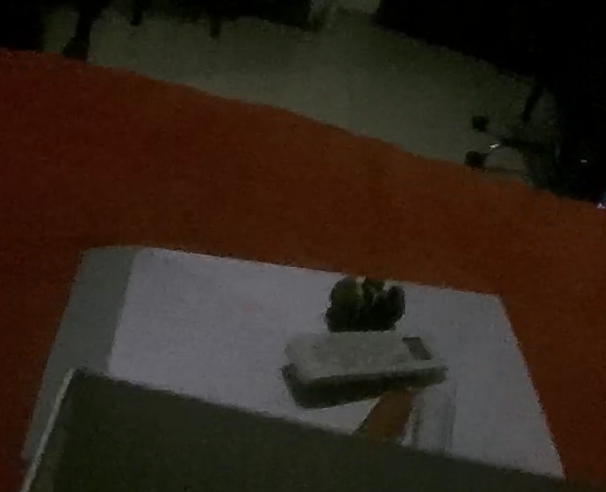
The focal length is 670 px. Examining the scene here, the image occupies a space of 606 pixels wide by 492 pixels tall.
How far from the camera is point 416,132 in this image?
218.7 centimetres

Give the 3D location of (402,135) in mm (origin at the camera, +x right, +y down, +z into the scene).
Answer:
(315, -361, 2131)

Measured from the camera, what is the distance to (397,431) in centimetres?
47.0

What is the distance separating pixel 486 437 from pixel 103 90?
0.618 meters

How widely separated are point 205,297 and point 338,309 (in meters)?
0.112

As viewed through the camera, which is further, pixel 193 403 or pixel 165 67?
pixel 165 67

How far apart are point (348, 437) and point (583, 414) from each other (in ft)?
1.132

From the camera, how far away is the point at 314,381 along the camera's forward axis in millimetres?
476

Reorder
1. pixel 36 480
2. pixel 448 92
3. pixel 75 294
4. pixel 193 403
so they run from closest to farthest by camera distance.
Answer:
pixel 36 480 → pixel 193 403 → pixel 75 294 → pixel 448 92

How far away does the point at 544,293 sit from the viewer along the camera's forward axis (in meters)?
0.706

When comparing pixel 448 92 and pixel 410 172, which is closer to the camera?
pixel 410 172

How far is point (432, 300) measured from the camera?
62.4 cm

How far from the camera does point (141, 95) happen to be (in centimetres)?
82.5

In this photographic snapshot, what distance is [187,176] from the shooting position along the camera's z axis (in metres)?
0.699

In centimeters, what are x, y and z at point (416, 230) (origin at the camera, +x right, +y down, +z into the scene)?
(12.4, -1.8, 73.0)

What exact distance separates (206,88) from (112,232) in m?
1.592

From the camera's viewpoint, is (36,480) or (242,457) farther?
(242,457)

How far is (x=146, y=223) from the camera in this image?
0.620m

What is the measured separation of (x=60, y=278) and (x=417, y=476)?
345mm

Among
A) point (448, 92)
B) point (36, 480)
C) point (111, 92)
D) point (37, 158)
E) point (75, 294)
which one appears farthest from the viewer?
point (448, 92)

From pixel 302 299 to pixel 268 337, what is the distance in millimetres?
62

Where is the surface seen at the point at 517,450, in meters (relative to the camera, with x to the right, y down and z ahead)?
(0.171, 0.157, 0.493)

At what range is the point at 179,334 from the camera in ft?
1.670
